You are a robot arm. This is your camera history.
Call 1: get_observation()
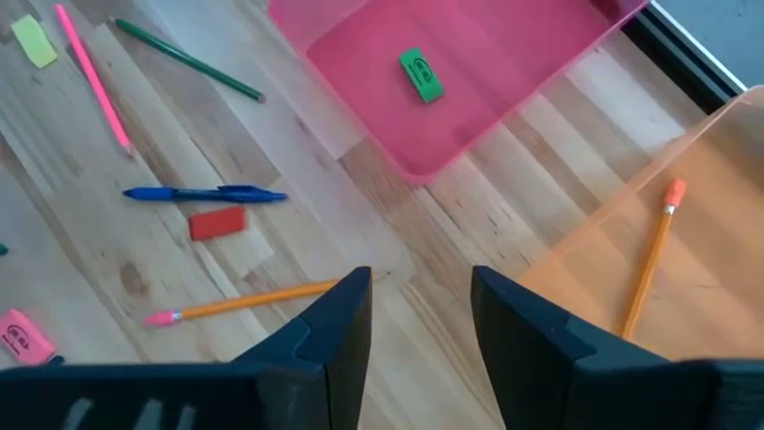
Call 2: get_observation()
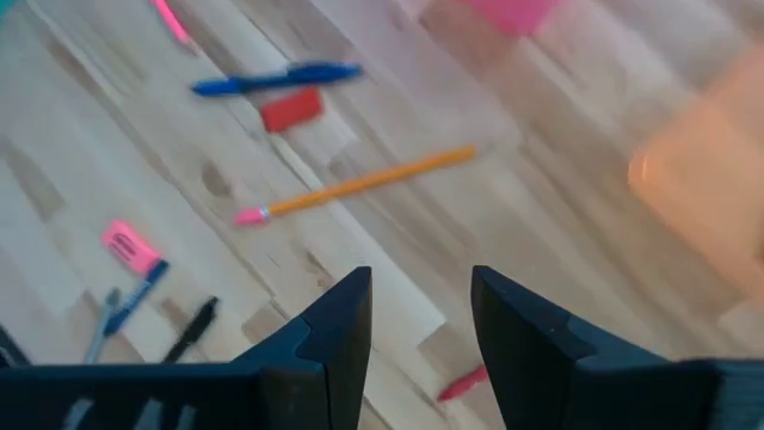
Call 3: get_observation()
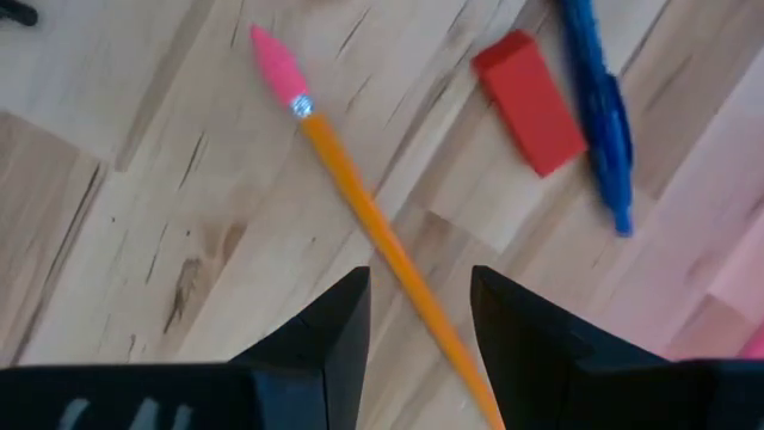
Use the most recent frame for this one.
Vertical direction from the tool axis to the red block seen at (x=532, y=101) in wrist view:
Up
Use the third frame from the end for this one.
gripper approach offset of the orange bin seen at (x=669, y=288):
17.6 centimetres
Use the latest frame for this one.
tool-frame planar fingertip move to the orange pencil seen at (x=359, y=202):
2.2 centimetres left, then 1.2 centimetres up
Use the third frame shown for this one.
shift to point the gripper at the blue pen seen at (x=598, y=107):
6.5 centimetres right, then 4.3 centimetres up
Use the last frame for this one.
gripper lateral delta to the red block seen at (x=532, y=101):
4.0 centimetres right
